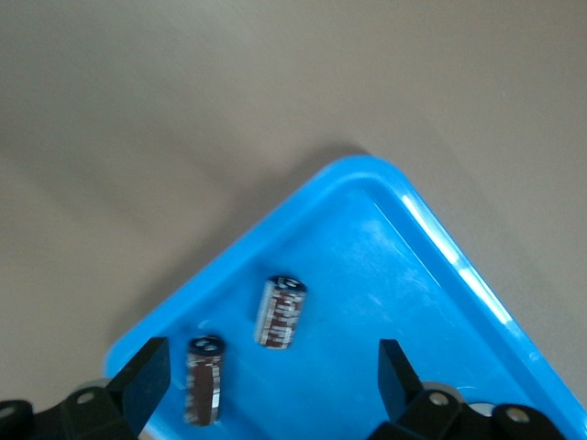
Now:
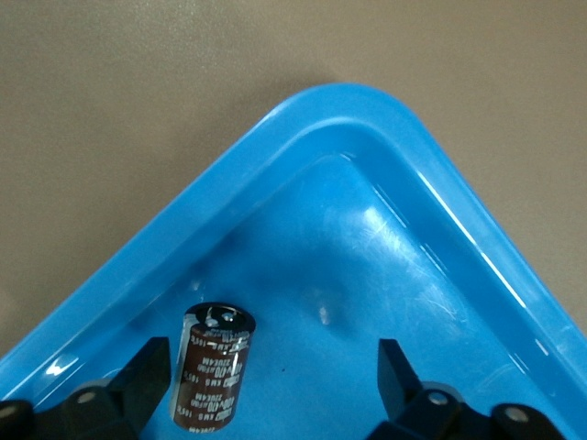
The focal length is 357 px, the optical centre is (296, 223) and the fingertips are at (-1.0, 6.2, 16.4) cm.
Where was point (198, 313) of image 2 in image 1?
[274, 280]
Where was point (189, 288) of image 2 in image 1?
[266, 267]
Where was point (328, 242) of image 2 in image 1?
[352, 242]
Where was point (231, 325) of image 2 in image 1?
[293, 288]
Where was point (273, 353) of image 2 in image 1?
[314, 309]
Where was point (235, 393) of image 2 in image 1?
[294, 328]
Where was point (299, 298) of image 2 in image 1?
[332, 275]
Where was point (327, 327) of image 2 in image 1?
[349, 294]
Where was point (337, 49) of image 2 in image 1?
[361, 124]
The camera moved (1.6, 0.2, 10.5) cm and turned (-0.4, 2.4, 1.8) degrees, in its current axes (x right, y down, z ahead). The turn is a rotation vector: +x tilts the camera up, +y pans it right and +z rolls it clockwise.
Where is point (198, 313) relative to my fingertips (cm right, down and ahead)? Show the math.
Match in image 1: (274, 280)
Lens distortion: small
Without the rotation = (274, 280) rotated by (0.4, -2.4, -1.8) degrees = (261, 279)
Disparity in x = 261 - 198 = 63 px
Pixels from centre = 261 - 296 = -35 px
Depth = (focal length * move right - pixels from centre * move ahead) / disparity = (357 * 1.6 - (-35) * 10.5) / 63 = (571.2 - (-367.5)) / 63 = 938.7 / 63 = 14.9 cm
Right of the camera = (x - centre x) * depth / focal length = (198 - 296) * 14.9 / 357 = -4.1 cm
Down from the camera = (y - centre y) * depth / focal length = (313 - 223) * 14.9 / 357 = 3.8 cm
Offset = (right, down, depth) - fingertips = (-4.1, 3.8, 14.9) - (-1.0, 6.2, 16.4) = (-3.1, -2.4, -1.5) cm
Would closing now pinch that exact spot? no
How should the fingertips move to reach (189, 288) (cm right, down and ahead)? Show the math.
Match in image 1: (266, 267)
Lens distortion: small
Without the rotation = (266, 267) rotated by (0.4, -2.4, -1.8) degrees = (252, 266)
Disparity in x = 252 - 189 = 63 px
Pixels from centre = 252 - 296 = -44 px
Depth = (focal length * move right - pixels from centre * move ahead) / disparity = (357 * 1.6 - (-44) * 10.5) / 63 = (571.2 - (-462)) / 63 = 1033.2 / 63 = 16.4 cm
Right of the camera = (x - centre x) * depth / focal length = (189 - 296) * 16.4 / 357 = -4.9 cm
Down from the camera = (y - centre y) * depth / focal length = (288 - 223) * 16.4 / 357 = 3.0 cm
Offset = (right, down, depth) - fingertips = (-4.9, 3.0, 16.4) - (-1.0, 6.2, 16.4) = (-3.9, -3.2, 0.0) cm
Would closing now pinch that exact spot? no
